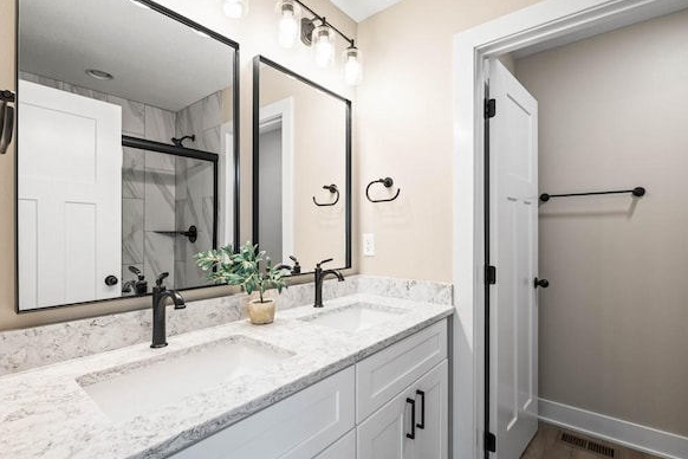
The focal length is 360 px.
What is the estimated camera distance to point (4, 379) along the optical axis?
2.77ft

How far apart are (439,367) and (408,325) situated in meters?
0.35

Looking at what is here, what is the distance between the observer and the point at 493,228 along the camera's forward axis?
1.64m

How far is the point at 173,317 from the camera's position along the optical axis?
1178 mm

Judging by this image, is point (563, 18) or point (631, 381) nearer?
point (563, 18)

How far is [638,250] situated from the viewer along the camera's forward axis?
2.04 metres

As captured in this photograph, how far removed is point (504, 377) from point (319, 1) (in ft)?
6.75

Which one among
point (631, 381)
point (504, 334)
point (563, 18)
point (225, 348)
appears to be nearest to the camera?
point (225, 348)

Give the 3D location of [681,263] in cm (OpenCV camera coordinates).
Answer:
(179, 18, 191)

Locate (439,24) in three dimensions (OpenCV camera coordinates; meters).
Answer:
(0.45, -0.98, 1.70)

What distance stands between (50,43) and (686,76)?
9.21ft

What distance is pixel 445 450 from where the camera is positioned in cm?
154

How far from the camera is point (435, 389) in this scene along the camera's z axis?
4.84 feet

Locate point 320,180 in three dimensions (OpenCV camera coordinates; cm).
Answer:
(-12, -25, 180)

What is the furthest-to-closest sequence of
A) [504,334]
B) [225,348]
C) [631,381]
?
[631,381]
[504,334]
[225,348]

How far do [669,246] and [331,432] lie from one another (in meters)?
2.09

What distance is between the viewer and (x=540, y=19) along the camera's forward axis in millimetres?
1411

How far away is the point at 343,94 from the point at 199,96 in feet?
2.82

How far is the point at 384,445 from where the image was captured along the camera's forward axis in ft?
3.81

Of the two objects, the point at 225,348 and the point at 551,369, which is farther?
the point at 551,369

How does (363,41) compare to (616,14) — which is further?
(363,41)

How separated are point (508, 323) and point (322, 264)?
98 cm

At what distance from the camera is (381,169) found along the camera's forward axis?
1.92 metres
